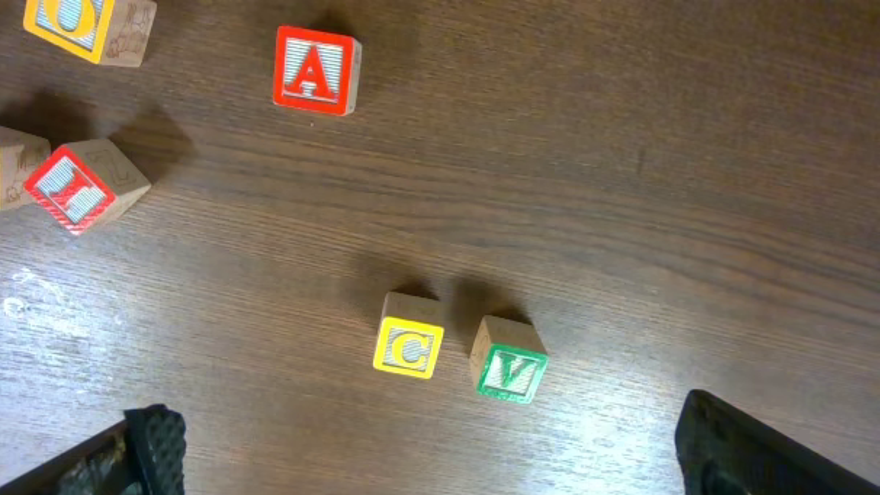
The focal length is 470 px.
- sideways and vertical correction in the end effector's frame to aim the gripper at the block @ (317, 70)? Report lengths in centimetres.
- left: 3.9 centimetres; up: 5.8 centimetres
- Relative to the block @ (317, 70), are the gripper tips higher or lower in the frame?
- lower
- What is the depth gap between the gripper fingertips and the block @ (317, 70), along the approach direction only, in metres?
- 0.130 metres
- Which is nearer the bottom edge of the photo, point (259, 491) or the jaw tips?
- point (259, 491)
